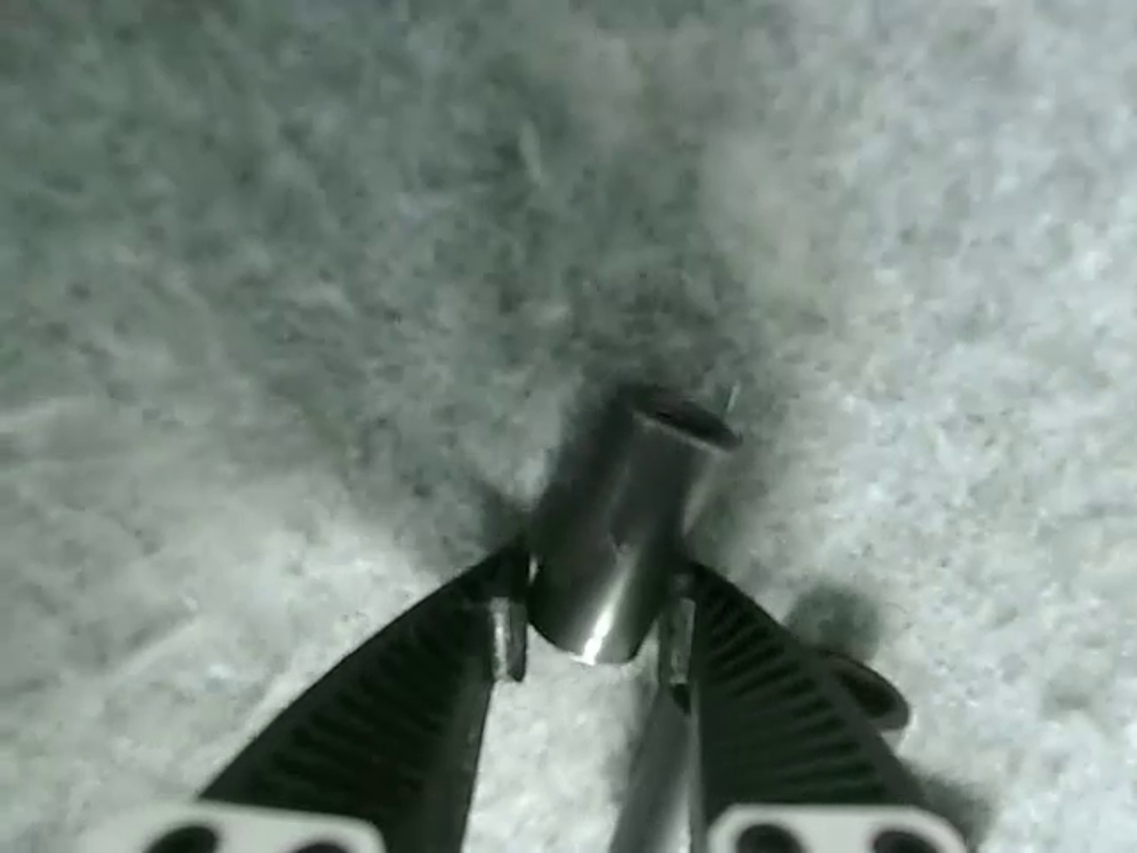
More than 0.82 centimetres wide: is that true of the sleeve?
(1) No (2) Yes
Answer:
2
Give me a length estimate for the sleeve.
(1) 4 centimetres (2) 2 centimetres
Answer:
1
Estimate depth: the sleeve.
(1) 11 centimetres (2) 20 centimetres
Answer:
1
